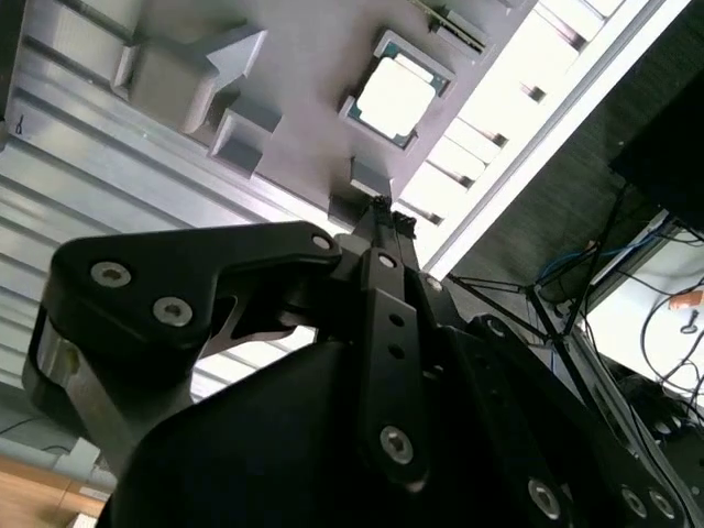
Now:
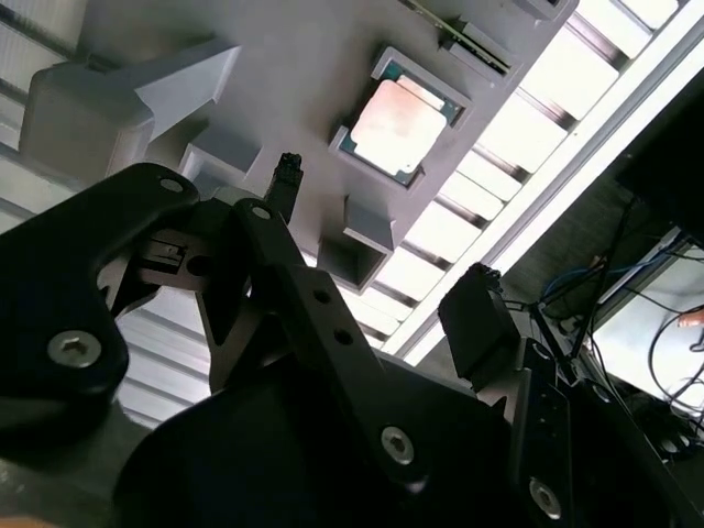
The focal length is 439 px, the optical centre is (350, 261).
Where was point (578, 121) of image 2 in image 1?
[545, 94]
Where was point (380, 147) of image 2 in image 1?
[380, 114]
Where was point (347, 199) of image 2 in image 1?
[353, 160]
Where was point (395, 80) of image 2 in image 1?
[393, 58]
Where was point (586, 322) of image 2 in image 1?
[579, 303]
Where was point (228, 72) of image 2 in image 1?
[257, 51]
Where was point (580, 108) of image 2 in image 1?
[546, 83]
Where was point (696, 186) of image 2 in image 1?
[684, 171]
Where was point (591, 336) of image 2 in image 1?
[585, 317]
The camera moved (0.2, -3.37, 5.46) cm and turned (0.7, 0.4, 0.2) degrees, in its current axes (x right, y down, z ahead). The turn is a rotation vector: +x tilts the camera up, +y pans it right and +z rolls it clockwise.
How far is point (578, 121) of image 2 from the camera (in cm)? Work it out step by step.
Same point in image 1: (545, 94)
Lens distortion: small
Corrected for the turn = (545, 94) rotated by (-0.7, -0.4, -0.2) degrees = (540, 100)
Parallax in x = 540 − 578 = -38 px
Pixels from centre = 540 − 350 = 190 px
Depth = (focal length × move right − pixels from centre × move ahead) / parallax = (439 × 0.2 − 190 × 5.46) / (-38) = (87.8 − 1037.4) / (-38) = -949.6 / (-38) = 25.0 cm
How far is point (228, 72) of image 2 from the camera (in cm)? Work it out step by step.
Same point in image 1: (257, 51)
Lens distortion: small
Corrected for the turn = (257, 51) rotated by (-0.7, -0.4, -0.2) degrees = (254, 58)
Parallax in x = 254 − 228 = 26 px
Pixels from centre = 254 − 350 = -96 px
Depth = (focal length × move right − pixels from centre × move ahead) / parallax = (439 × 0.2 − (-96) × 5.46) / 26 = (87.8 − (-524.16)) / 26 = 611.96 / 26 = 23.5 cm
